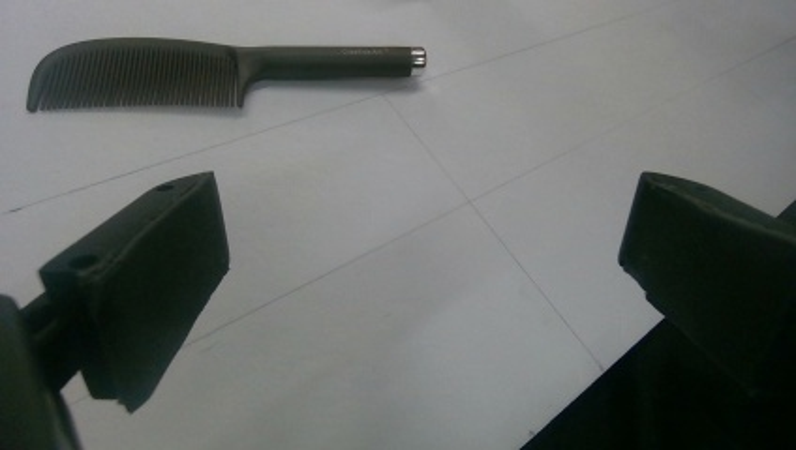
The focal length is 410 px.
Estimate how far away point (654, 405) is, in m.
0.192
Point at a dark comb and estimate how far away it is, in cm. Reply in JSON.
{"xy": [124, 70], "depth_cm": 22.4}
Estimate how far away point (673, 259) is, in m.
0.078
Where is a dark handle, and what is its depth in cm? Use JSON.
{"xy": [267, 62], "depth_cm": 24.1}
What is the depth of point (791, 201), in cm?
28.7
